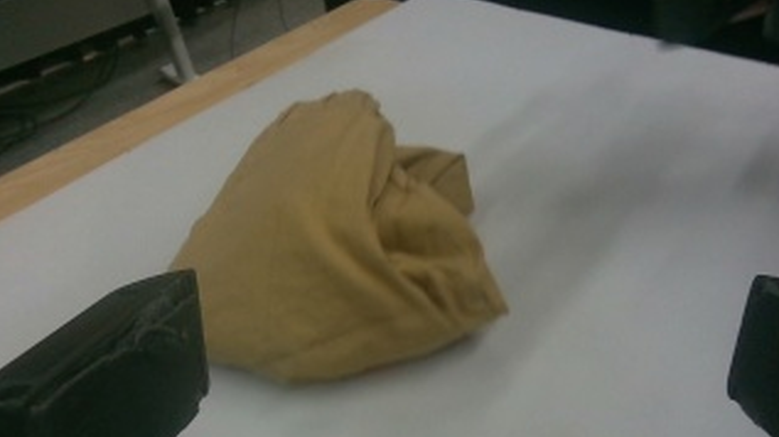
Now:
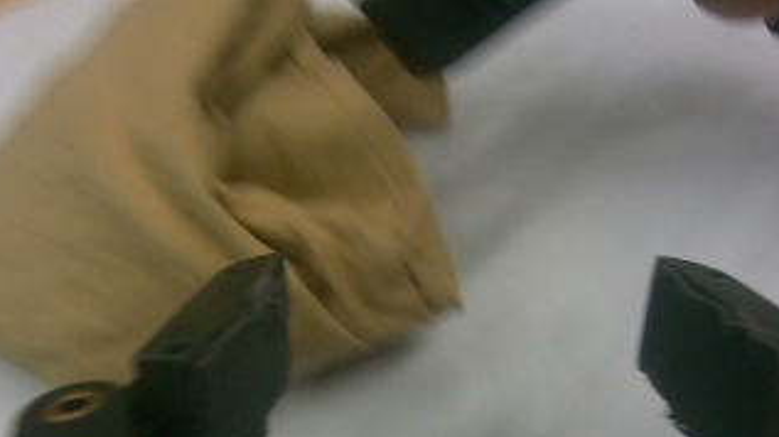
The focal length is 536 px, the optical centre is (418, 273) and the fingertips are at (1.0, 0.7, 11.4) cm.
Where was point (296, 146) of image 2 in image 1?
[408, 228]
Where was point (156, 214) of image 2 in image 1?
[351, 270]
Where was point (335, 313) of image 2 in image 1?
[447, 316]
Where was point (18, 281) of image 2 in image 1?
[262, 313]
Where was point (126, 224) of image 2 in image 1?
[334, 276]
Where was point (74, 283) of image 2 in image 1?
[298, 312]
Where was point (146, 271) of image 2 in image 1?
[344, 301]
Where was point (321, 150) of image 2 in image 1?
[423, 229]
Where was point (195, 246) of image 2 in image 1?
[374, 285]
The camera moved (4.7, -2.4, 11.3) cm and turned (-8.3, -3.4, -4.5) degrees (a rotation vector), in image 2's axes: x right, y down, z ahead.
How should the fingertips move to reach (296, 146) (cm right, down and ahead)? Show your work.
Match in image 1: (408, 228)
Lens distortion: small
Without the rotation = (408, 228) rotated by (8.3, 3.4, 4.5) degrees = (447, 149)
Shift in x = 447 - 296 = 151 px
Pixels from centre = 447 - 418 = 29 px
Depth = (focal length * move right - pixels from centre * move ahead) / shift = (536 * 4.7 - 29 * 11.3) / 151 = (2519.2 - 327.7) / 151 = 2191.5 / 151 = 14.5 cm
Right of the camera = (x - centre x) * depth / focal length = (296 - 418) * 14.5 / 536 = -3.3 cm
Down from the camera = (y - centre y) * depth / focal length = (146 - 273) * 14.5 / 536 = -3.4 cm
Offset = (right, down, depth) - fingertips = (-3.3, -3.4, 14.5) - (1.0, 0.7, 11.4) = (-4.3, -4.1, 3.1) cm
Between the fingers? no
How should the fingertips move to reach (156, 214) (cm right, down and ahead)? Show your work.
Match in image 1: (351, 270)
Lens distortion: small
Without the rotation = (351, 270) rotated by (8.3, 3.4, 4.5) degrees = (386, 188)
Shift in x = 386 - 156 = 230 px
Pixels from centre = 386 - 418 = -32 px
Depth = (focal length * move right - pixels from centre * move ahead) / shift = (536 * 4.7 - (-32) * 11.3) / 230 = (2519.2 - (-361.6)) / 230 = 2880.8 / 230 = 12.5 cm
Right of the camera = (x - centre x) * depth / focal length = (156 - 418) * 12.5 / 536 = -6.1 cm
Down from the camera = (y - centre y) * depth / focal length = (214 - 273) * 12.5 / 536 = -1.4 cm
Offset = (right, down, depth) - fingertips = (-6.1, -1.4, 12.5) - (1.0, 0.7, 11.4) = (-7.1, -2.1, 1.1) cm
Between the fingers? no
